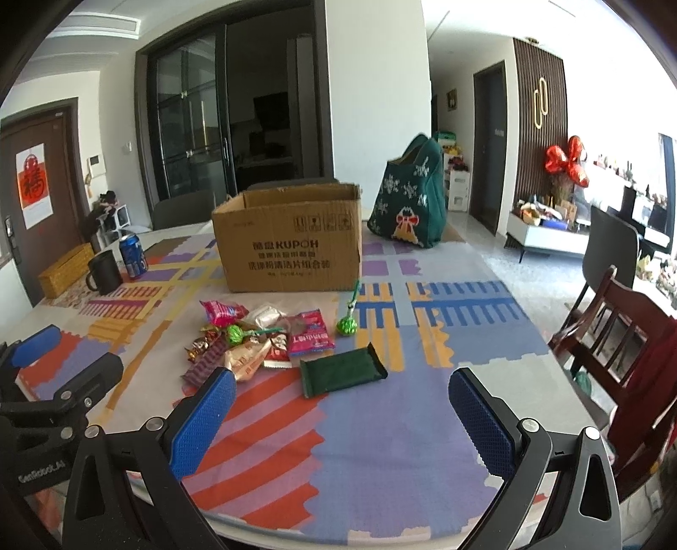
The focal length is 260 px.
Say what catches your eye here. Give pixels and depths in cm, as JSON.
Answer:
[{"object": "bench", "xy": [381, 444], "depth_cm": 20.6}]

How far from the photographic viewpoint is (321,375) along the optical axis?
0.889 feet

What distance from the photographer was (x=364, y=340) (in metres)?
0.324

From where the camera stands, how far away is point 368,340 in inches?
12.82

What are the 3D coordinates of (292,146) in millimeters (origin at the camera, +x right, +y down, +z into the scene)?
(-352, -1025, 1614)

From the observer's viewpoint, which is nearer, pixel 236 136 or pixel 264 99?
pixel 264 99

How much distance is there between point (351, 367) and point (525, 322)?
0.277 m

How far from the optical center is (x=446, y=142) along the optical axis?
3349 mm

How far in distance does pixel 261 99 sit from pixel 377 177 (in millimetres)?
2743

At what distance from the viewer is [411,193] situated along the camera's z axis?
50.6 cm

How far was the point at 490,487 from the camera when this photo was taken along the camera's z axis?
0.150 metres

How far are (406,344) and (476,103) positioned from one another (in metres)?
3.678

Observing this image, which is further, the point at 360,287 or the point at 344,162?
the point at 344,162

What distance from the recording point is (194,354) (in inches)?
11.66

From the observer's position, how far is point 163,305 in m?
0.410

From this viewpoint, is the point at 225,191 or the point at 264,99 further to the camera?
the point at 264,99

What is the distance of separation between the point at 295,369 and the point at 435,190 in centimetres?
47.5

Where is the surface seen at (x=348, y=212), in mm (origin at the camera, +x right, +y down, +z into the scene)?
(8, -108, 344)
